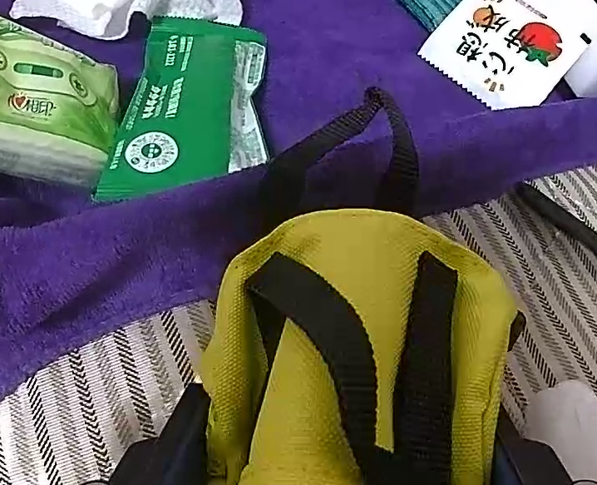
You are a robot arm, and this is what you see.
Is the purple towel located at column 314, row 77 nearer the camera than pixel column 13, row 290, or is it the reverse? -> Pixel column 13, row 290
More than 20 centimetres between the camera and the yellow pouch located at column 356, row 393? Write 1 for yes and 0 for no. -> 0
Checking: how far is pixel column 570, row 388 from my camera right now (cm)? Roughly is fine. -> About 15 centimetres
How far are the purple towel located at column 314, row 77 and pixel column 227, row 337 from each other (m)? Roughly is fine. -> About 0.15 metres
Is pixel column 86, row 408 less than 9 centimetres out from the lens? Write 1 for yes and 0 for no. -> 0
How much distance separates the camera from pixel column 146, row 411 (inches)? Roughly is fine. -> About 5 inches
